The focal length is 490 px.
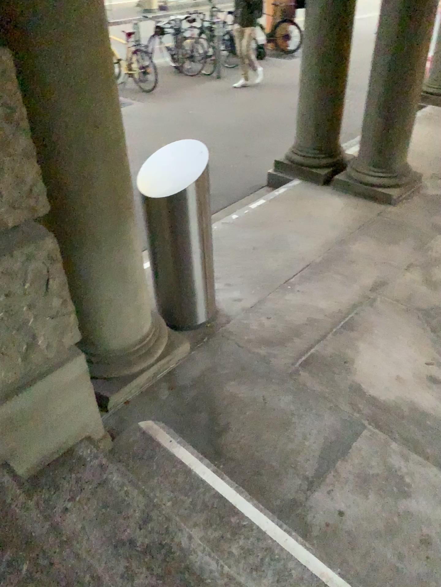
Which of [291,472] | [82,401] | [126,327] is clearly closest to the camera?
[82,401]

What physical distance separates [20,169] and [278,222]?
2897 millimetres

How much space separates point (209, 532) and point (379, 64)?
3.59 m

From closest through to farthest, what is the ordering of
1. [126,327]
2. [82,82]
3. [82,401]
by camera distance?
1. [82,82]
2. [82,401]
3. [126,327]

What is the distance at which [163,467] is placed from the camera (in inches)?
79.6

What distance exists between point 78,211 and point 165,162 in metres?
0.69

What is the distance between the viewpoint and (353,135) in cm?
420

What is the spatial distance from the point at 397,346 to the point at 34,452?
6.56 ft

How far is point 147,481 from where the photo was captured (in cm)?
190

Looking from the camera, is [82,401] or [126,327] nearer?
[82,401]

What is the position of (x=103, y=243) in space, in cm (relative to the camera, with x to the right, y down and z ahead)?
(-51, -19, 214)

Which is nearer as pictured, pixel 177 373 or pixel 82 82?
pixel 82 82

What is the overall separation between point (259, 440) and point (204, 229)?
113 centimetres

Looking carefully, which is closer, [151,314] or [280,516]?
[280,516]

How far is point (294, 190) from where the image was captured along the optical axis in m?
4.52

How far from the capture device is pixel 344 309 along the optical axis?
10.1 ft

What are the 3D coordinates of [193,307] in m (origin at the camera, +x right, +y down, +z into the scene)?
(-0.16, 0.12, 2.84)

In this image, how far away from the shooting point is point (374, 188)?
4.28m

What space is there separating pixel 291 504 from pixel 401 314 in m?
1.49

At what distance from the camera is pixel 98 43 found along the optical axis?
175 cm

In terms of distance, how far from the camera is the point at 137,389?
8.32ft

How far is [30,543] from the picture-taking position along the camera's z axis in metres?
1.46

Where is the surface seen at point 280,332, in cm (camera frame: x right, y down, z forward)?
(36, 27, 291)
